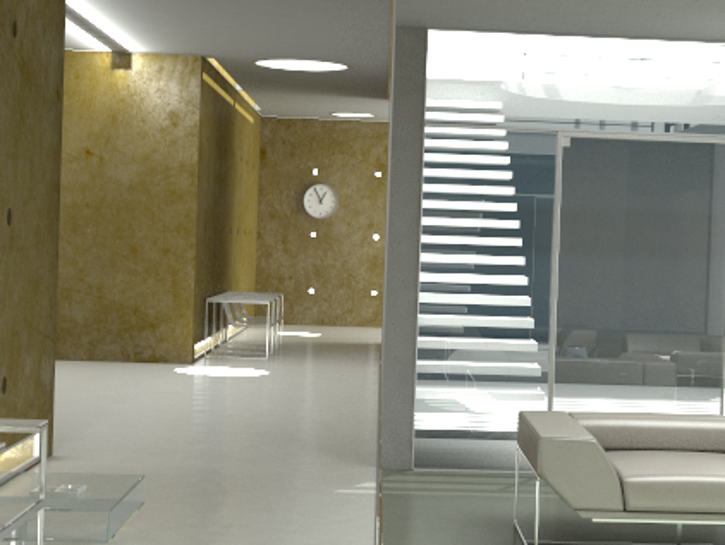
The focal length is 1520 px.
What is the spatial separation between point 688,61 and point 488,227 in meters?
1.61

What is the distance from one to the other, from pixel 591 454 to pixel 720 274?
3.05 meters

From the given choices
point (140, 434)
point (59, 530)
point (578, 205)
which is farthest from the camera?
point (140, 434)

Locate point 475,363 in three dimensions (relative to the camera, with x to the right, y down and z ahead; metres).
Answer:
(0.69, 0.56, 9.32)

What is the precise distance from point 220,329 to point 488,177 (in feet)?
33.2

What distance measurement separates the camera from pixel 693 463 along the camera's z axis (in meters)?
6.86

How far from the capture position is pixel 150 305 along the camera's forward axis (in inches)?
650

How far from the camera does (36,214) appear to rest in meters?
8.97

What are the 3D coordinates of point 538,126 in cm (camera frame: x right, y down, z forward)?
(108, -90, 929)

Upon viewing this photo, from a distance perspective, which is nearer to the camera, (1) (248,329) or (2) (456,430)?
(2) (456,430)

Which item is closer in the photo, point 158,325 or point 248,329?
point 158,325

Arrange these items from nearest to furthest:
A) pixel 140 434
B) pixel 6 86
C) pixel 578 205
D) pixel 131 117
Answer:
pixel 6 86
pixel 578 205
pixel 140 434
pixel 131 117

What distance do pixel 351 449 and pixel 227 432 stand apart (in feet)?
3.76

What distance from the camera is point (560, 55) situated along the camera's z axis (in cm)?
928

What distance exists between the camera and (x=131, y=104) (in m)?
16.5

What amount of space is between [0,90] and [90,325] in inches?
341

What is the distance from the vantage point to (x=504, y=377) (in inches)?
367

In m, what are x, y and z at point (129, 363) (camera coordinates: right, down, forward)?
(-2.45, 0.96, 16.38)

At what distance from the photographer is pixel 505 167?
930 cm

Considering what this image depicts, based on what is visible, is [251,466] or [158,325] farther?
[158,325]

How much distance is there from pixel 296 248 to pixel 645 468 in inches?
705

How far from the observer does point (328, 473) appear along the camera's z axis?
29.9 feet

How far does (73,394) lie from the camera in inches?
518
